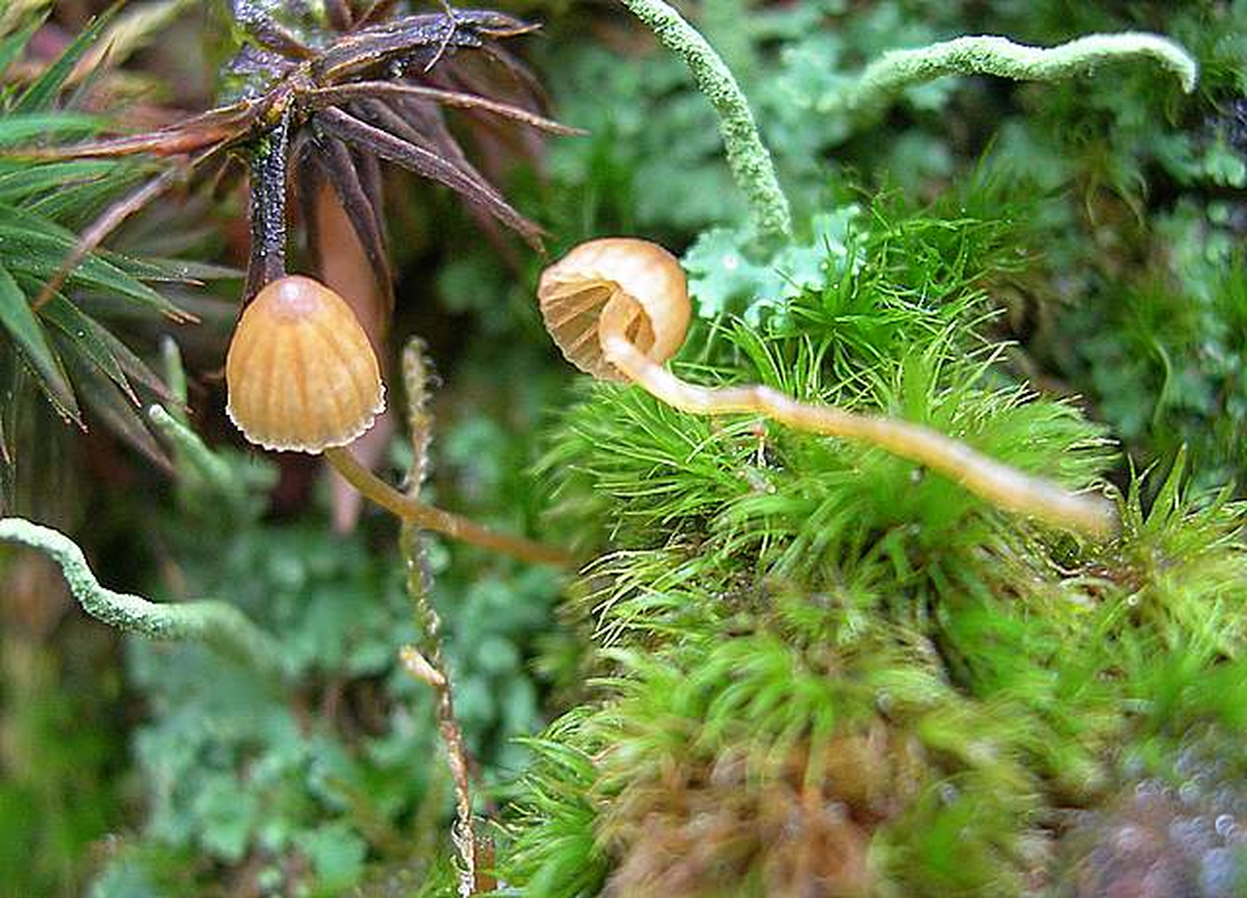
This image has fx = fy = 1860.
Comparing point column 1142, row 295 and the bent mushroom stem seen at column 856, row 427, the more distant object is point column 1142, row 295.
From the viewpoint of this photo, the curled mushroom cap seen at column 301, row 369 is 10 centimetres away.
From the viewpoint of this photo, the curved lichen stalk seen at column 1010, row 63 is 11 centimetres away.
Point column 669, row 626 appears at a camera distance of 10 centimetres.
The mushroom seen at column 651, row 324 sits 11 centimetres from the camera.
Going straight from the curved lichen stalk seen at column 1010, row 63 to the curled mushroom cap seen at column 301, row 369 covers 5 centimetres.
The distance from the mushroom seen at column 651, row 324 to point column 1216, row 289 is 4 centimetres.
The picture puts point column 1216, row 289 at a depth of 12 centimetres.
